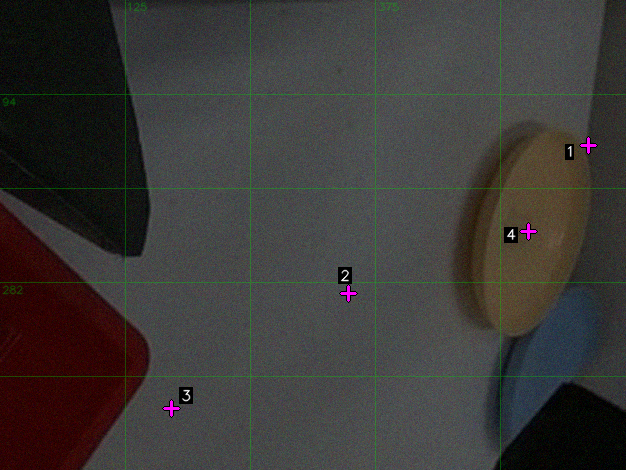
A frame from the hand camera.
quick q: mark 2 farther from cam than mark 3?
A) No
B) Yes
B)
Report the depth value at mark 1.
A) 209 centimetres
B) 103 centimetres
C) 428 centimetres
B)
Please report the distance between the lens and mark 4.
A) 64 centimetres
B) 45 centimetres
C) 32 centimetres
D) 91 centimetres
D)
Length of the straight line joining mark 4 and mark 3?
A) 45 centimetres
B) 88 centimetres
A)
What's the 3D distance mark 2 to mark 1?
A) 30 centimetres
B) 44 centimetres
B)
